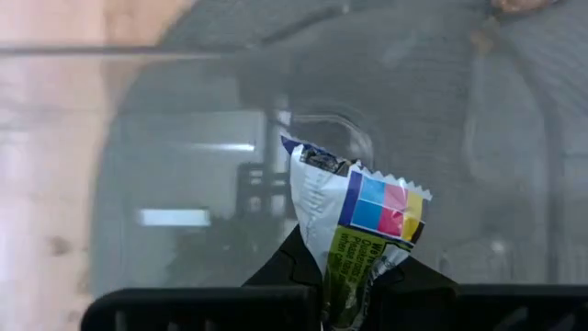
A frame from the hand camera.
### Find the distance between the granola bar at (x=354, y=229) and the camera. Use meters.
0.068 meters

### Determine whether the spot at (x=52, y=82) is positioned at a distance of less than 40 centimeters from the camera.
yep

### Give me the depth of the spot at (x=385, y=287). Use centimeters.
5.7 centimeters

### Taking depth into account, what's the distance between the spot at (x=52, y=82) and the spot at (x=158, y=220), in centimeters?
9.8 centimeters

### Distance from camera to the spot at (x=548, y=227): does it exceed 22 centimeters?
nope

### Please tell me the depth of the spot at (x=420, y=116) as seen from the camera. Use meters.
0.149 meters

